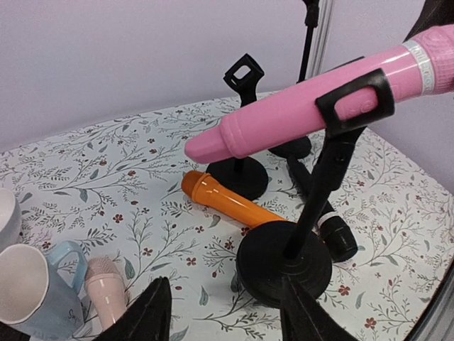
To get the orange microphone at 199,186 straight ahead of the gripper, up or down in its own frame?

It's down in the gripper's frame.

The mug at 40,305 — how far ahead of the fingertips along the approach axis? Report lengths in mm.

Close to 11 millimeters.

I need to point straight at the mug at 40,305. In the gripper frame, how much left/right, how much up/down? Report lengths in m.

To line the gripper up with the mug at 40,305 in its own frame, it should move 0.153 meters to the left and 0.075 meters down.

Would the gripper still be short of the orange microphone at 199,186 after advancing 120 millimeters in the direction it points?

Yes

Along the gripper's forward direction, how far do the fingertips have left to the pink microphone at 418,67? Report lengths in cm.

Close to 5.3 centimeters.

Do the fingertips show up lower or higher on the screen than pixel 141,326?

In the photo, the fingertips appear higher than pixel 141,326.

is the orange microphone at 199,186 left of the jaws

Yes

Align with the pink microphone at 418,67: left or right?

Hmm, right.

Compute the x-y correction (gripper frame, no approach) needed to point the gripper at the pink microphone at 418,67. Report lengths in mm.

Go 111 millimeters to the right and 96 millimeters up.

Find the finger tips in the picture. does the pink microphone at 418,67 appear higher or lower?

The pink microphone at 418,67 is higher in the picture.

